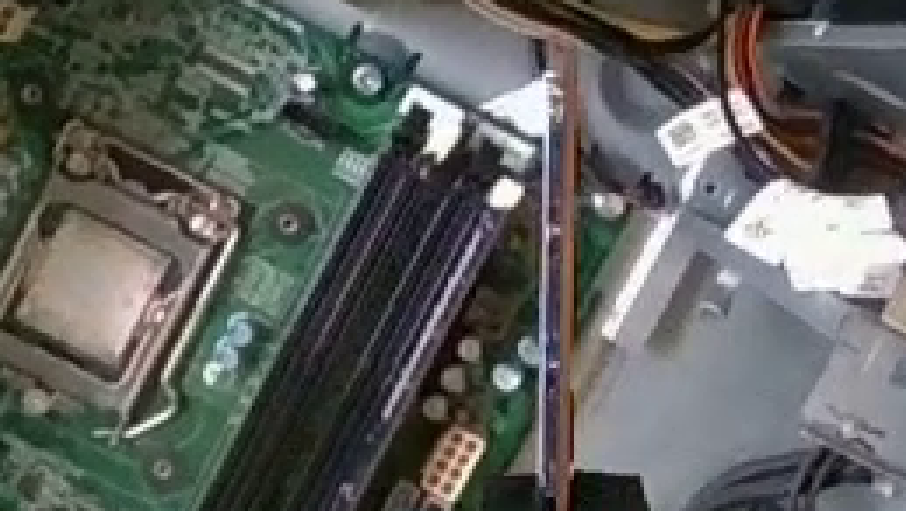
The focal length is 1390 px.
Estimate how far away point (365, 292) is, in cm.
36.2
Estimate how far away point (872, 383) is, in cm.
27.1
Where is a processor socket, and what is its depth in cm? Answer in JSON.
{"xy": [124, 243], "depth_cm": 36.2}
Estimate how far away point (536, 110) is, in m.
0.372
